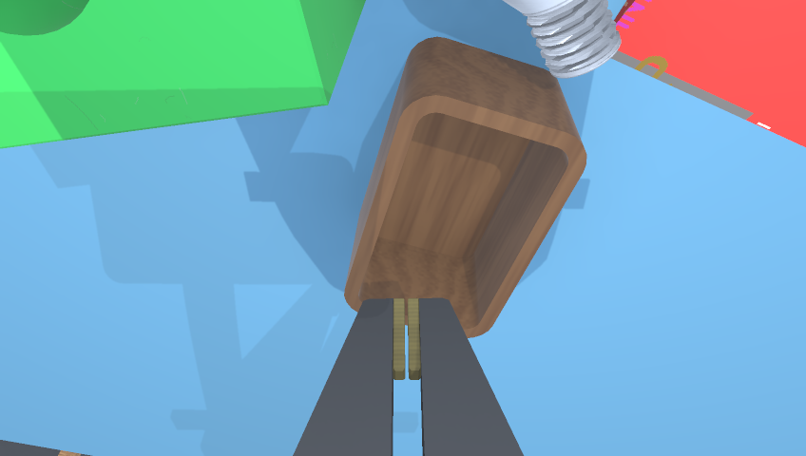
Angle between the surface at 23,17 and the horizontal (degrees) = 90
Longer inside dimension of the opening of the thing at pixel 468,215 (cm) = 6.2
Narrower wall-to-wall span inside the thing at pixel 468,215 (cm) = 3.5
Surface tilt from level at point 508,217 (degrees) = 90
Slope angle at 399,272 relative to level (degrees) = 90
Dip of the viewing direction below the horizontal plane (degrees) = 52
